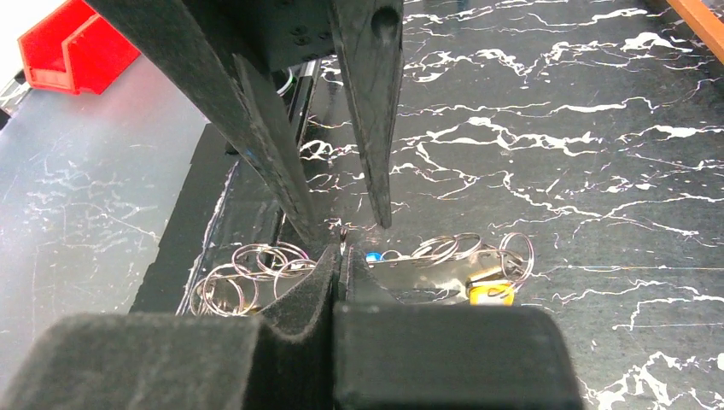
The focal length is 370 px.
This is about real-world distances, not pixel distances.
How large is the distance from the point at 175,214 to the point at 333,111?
0.662 feet

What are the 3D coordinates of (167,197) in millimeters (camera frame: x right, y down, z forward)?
(-211, -12, 398)

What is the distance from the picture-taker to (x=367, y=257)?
1.003 feet

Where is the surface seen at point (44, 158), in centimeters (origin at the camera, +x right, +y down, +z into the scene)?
(-42.9, -6.8, 49.4)

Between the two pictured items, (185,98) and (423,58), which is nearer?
(423,58)

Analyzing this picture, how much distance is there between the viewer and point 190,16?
9.2 cm

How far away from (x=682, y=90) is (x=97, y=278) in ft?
1.897

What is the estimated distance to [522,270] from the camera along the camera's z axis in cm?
27.5

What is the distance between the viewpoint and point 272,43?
0.143m

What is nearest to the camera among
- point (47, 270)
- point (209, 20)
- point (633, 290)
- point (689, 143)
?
point (209, 20)

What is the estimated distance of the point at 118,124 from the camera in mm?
500

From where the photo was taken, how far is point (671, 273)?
0.253m

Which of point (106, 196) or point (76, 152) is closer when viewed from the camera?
point (106, 196)

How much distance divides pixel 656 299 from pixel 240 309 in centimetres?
30.6

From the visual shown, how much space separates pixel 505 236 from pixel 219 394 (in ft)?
0.960

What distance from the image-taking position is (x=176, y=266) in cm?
34.5

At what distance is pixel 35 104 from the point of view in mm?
583

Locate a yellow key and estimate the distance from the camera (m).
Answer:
(492, 294), 0.265 m
